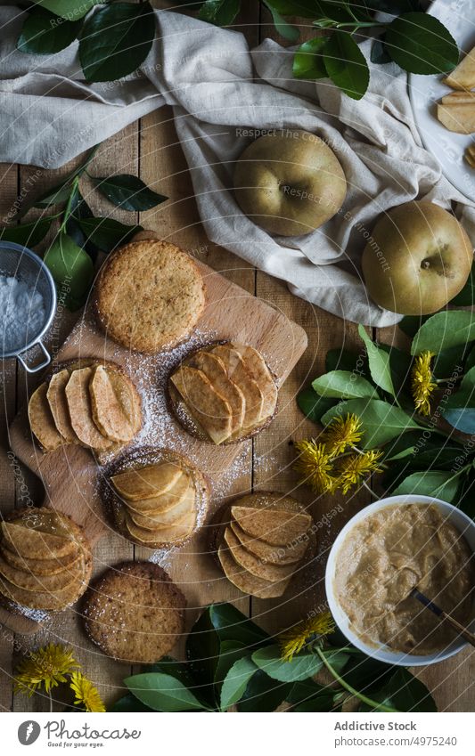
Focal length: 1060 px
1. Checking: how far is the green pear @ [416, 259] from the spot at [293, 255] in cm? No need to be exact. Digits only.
9
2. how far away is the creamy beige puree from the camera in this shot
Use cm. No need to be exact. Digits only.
76
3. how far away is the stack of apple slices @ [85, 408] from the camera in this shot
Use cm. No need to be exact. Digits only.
76
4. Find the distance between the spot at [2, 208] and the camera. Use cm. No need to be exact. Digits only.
79
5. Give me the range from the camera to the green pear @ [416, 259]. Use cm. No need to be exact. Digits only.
75
